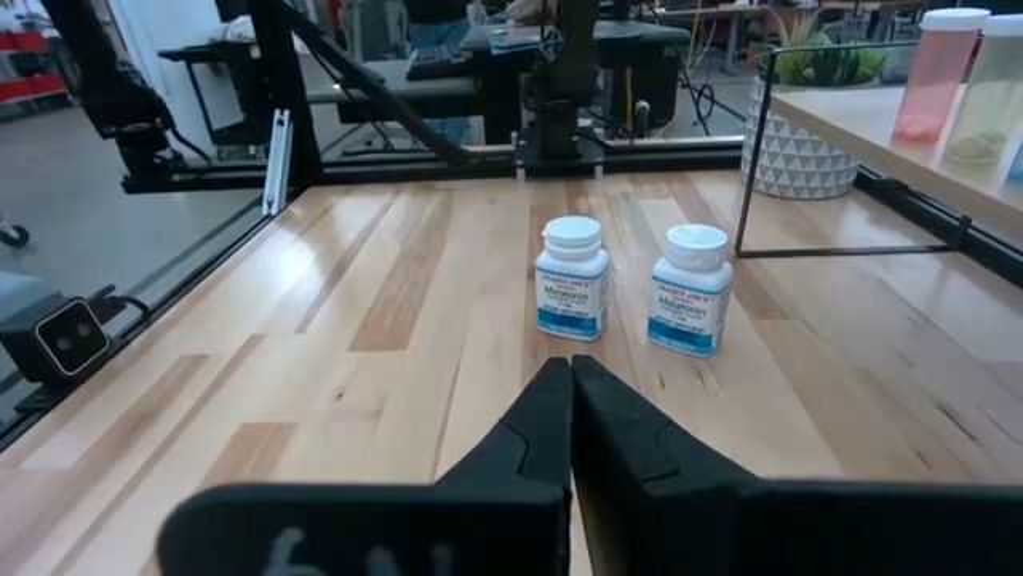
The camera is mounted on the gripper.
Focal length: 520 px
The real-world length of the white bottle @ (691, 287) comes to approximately 0.089 m.
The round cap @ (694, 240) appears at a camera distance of 0.337 m.
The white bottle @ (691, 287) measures 0.051 m across.
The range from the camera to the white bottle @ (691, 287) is 0.340 m.
